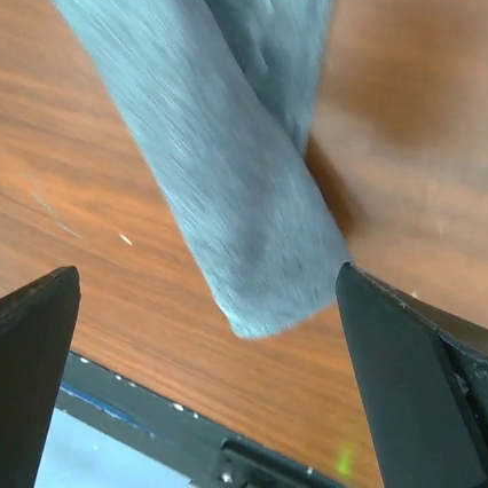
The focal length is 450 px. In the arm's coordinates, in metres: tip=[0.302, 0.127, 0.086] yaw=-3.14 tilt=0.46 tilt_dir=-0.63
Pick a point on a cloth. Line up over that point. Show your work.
Cloth: pixel (203, 30)
Going straight down, the gripper lands at: (237, 223)
Gap right in the picture ≈ -0.020 m
Gap up in the picture ≈ 0.066 m
Picture right, in the arm's axes = (cos(yaw), sin(yaw)) = (cos(-3.14), sin(-3.14)) = (-1.000, -0.002)
Picture up, in the arm's axes = (-sin(yaw), cos(yaw)) = (0.002, -1.000)
Move = gap right × picture right + gap up × picture up = -0.020 × (-1.000, -0.002) + 0.066 × (0.002, -1.000) = (0.020, -0.066) m
New position = tip + move = (0.302, 0.127) + (0.020, -0.066) = (0.322, 0.061) m
Distance to move = √(0.020² + (-0.066)²) = 0.069 m
Lined up to begin with (within 0.02 m)? 0.069 ≥ 0.02, so no
